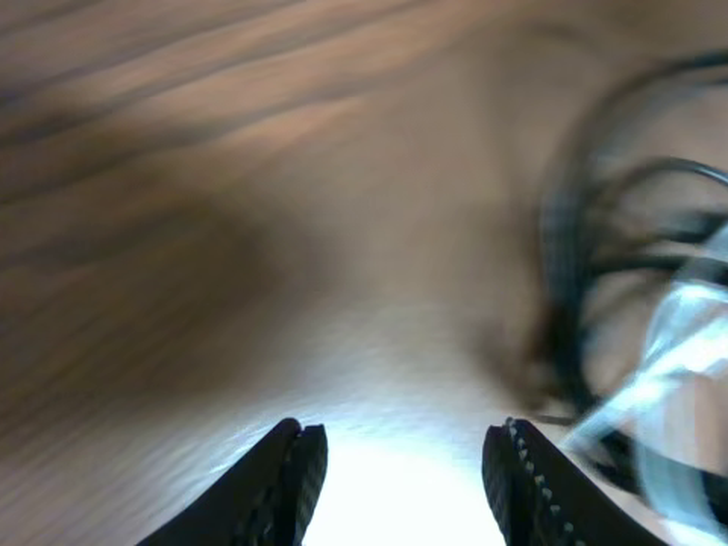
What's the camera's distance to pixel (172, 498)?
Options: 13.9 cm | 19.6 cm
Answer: 13.9 cm
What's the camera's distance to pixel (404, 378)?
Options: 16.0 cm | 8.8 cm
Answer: 16.0 cm
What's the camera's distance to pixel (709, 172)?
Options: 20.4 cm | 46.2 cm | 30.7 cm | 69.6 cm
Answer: 20.4 cm
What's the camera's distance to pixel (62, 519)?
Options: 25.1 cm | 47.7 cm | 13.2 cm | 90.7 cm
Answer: 13.2 cm
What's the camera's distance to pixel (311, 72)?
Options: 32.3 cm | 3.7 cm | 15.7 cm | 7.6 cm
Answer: 15.7 cm
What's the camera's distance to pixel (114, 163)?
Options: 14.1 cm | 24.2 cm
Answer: 14.1 cm
